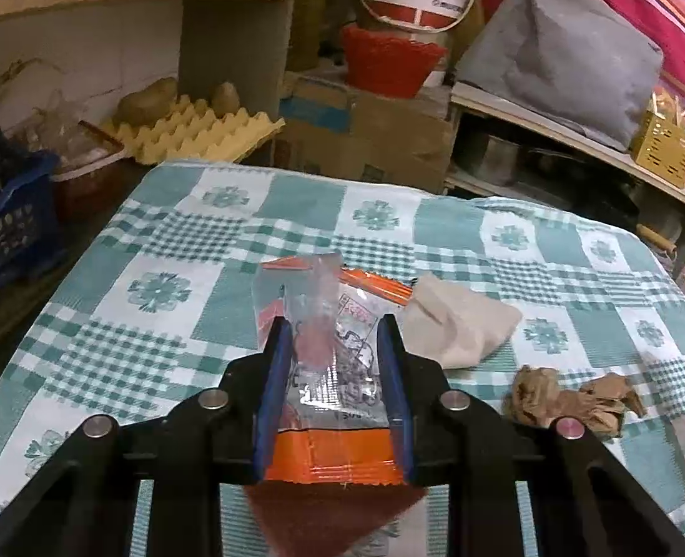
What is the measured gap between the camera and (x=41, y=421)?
0.545 feet

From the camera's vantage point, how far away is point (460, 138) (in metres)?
0.880

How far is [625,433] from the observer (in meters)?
0.223

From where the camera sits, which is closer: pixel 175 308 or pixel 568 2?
pixel 175 308

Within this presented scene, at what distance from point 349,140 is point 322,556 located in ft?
2.320

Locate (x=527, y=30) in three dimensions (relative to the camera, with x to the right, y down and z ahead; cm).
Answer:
(44.9, -57.2, 69.8)

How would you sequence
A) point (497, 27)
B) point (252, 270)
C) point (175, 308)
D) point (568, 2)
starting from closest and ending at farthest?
point (175, 308), point (252, 270), point (568, 2), point (497, 27)

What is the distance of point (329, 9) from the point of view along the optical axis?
2.769 ft

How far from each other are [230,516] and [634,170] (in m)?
0.900

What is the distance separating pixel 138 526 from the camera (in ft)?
0.418

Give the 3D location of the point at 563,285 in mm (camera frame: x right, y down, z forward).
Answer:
(237, 13, 367)

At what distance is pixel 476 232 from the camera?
16.16 inches

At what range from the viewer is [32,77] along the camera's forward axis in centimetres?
35.8

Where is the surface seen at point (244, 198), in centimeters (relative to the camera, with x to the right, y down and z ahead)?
(-10.1, -8.1, 38.2)

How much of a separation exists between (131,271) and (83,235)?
0.193 meters

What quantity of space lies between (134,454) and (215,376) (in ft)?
0.548

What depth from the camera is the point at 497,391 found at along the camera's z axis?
25.2 centimetres

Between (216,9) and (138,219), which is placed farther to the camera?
(216,9)

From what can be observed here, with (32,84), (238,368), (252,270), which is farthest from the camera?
(32,84)

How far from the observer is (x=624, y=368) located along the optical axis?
278mm

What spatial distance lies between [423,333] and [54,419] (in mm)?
252

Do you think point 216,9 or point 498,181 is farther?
point 498,181

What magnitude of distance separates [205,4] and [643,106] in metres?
1.025
